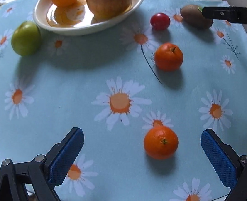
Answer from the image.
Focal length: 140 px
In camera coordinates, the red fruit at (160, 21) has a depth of 18.2 cm.
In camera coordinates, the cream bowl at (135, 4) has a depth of 18.2 cm.
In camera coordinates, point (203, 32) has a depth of 20.9 cm.
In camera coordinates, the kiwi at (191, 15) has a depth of 19.1 cm.
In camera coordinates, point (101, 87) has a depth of 17.2 cm.
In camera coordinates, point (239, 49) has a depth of 20.4 cm.
